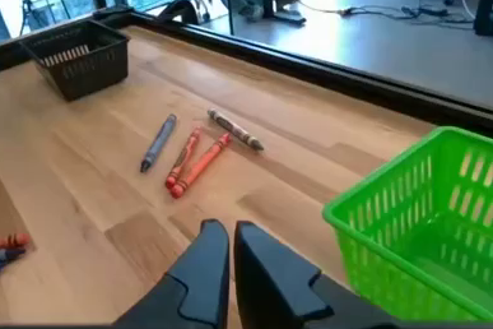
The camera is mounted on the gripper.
### Coming at the orange paper-wrapped wax crayon seen at column 15, row 241 from the side opposite the gripper: is that from the left or right in the image?
Left

### Scanning the image from left to right, would you reach the orange paper-wrapped wax crayon seen at column 15, row 241 before or after the gripper?
Before

### If the image were mirrored left to right before planning, on which side, left or right, would the green basket seen at column 463, row 225 appear?
Left

